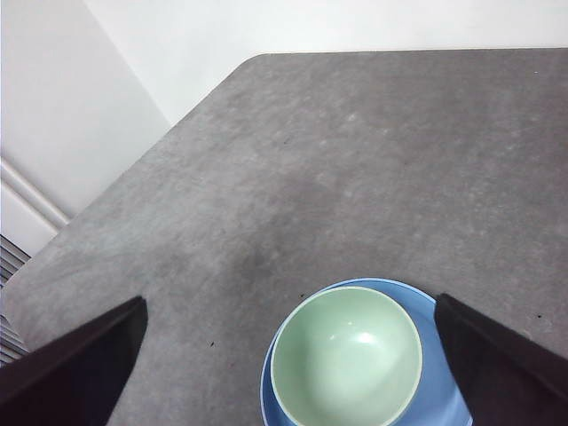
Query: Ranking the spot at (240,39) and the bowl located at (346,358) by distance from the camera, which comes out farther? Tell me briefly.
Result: That's the spot at (240,39).
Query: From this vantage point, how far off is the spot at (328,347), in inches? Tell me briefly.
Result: It's roughly 16.3 inches from the lens.
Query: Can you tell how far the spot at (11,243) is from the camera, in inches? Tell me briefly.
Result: 50.8 inches, roughly.
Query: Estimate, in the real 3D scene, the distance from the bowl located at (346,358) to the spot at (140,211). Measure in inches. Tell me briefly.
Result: My estimate is 18.8 inches.
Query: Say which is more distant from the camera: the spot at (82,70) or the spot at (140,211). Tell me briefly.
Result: The spot at (82,70) sits farther back.
